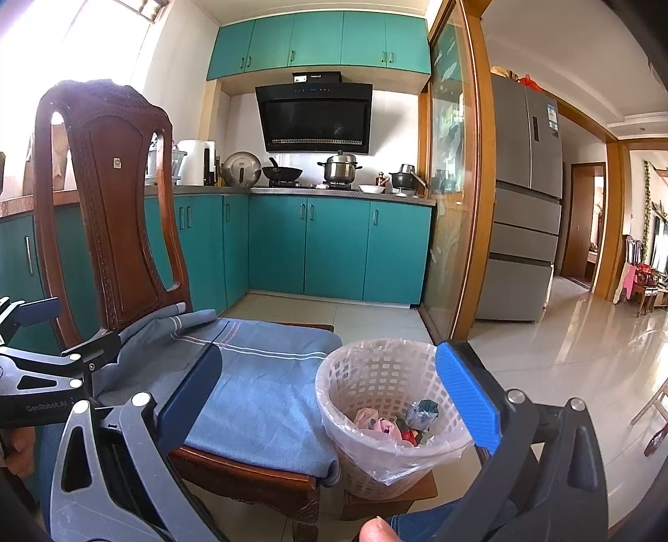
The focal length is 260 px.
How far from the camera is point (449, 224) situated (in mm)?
1342

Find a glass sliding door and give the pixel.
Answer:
[450,208]

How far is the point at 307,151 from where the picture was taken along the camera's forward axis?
6.625 feet

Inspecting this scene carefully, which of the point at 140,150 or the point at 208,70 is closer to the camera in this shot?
the point at 140,150

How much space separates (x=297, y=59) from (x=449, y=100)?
1.147 m

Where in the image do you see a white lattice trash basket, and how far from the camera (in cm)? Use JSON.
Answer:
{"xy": [376, 384], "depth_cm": 47.0}

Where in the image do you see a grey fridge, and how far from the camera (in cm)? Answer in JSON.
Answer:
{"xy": [526, 201], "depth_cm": 131.9}

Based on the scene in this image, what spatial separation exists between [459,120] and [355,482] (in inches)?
62.02

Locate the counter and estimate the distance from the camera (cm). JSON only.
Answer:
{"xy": [317, 191], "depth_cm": 163.8}

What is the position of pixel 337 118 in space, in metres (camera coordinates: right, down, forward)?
(0.058, -1.190, 1.756)

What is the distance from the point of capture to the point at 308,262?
1.779 meters

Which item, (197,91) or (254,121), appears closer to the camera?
(197,91)

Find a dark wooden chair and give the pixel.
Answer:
[108,201]

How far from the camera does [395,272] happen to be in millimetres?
1742

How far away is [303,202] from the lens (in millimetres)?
1670

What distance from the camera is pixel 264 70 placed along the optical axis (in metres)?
1.500

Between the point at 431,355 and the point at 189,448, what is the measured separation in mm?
446

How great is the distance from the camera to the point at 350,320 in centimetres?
160.8

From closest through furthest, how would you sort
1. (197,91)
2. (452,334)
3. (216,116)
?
(452,334)
(197,91)
(216,116)

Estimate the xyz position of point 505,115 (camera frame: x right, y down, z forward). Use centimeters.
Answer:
(118.1, -104.6, 118.8)

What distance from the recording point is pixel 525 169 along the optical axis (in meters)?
1.266

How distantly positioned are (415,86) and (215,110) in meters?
1.677
